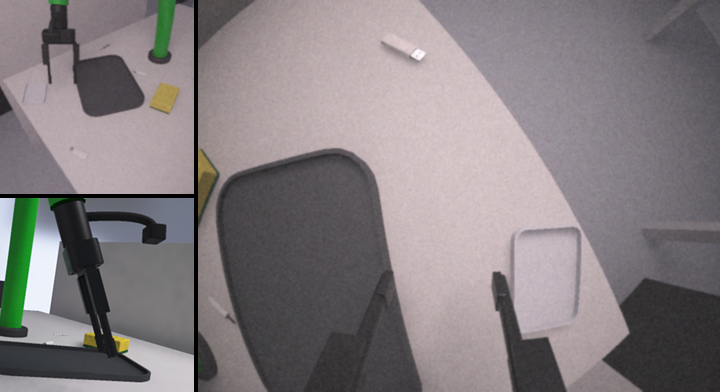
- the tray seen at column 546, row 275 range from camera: 22.8 cm.
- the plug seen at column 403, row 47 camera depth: 22.5 cm.
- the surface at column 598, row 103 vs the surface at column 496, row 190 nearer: The surface at column 496, row 190.
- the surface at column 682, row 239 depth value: 89.5 cm.
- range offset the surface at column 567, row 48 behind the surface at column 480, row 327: 101.0 cm.
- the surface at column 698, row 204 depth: 128.7 cm.
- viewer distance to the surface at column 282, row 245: 20.2 cm.
